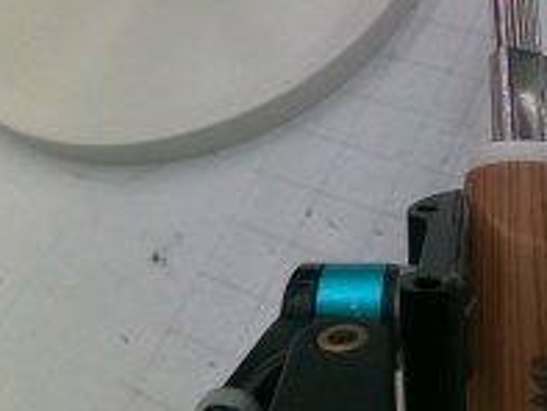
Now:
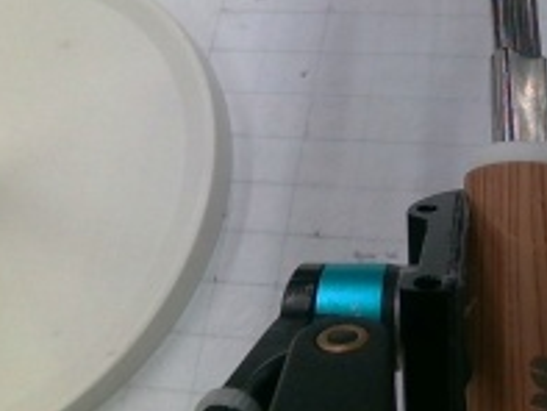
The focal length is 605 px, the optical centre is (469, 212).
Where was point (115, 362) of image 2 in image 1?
[286, 92]
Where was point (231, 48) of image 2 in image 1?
out of view
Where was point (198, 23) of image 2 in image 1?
out of view
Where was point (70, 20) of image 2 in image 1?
out of view
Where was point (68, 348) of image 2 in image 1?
[246, 73]
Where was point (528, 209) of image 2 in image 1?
moved
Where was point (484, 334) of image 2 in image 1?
on the gripper
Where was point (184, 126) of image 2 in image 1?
out of view
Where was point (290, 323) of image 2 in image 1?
on the gripper
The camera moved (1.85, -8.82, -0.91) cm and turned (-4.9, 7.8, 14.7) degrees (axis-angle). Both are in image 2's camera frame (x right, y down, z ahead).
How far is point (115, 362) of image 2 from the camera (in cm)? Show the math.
Match in image 1: (286, 92)
Lens distortion: small
Without the rotation = (286, 92) rotated by (4.9, -7.8, -14.7) degrees = (154, 95)
Parallax in y = 95 − 362 = -267 px
Pixels from centre = 95 − 212 = -117 px
Depth = (focal length × move down − pixels from centre × move ahead) / parallax = (605 × (-8.82) − (-117) × (-0.91)) / (-267) = (-5336.1 − 106.47) / (-267) = -5442.57 / (-267) = 20.4 cm
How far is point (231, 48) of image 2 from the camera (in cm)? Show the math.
Match in image 1: out of view, so can't triangulate
Depth by eye ≈ 25.2 cm
